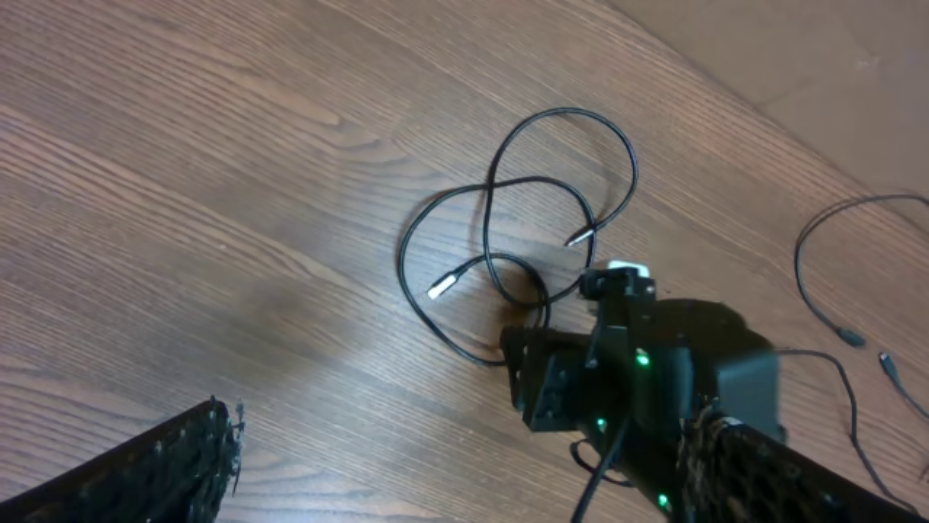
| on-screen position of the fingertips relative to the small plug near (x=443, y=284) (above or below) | Below |
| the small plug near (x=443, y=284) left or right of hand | Left |
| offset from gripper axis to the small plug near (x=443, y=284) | Left 21mm / down 139mm |
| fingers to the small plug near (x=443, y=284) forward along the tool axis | 314mm |
